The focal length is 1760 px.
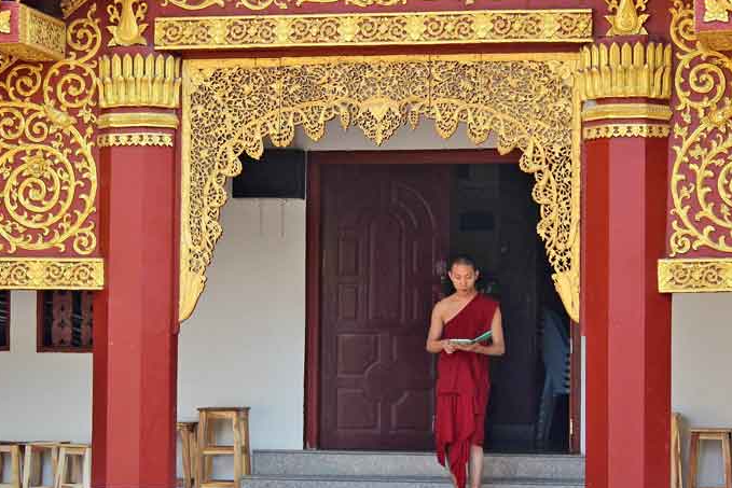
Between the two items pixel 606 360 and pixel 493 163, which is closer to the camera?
pixel 606 360

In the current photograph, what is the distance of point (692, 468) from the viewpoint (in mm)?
10856

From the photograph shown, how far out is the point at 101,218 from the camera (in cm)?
926

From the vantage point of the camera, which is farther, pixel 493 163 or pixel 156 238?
pixel 493 163

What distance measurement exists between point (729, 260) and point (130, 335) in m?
3.09

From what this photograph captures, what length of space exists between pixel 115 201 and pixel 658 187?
280 centimetres

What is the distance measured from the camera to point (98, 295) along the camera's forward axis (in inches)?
366

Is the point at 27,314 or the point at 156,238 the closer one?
the point at 156,238

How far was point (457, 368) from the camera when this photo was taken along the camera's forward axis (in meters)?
10.2

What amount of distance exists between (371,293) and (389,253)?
297 mm

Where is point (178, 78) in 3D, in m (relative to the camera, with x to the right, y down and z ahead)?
(-0.99, -0.88, 9.30)

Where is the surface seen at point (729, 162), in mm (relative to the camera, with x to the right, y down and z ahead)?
(1797, -405, 8749)

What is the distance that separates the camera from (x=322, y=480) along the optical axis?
1076cm

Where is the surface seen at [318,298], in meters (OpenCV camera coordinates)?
(-0.32, 0.37, 11.80)

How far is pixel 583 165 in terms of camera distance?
896 centimetres

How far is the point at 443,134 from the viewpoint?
9049mm

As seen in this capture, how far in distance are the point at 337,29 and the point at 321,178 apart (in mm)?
2903

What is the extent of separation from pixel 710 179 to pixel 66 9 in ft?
11.4

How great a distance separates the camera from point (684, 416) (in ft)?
36.1

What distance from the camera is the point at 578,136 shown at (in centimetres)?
896

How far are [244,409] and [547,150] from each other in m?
3.38
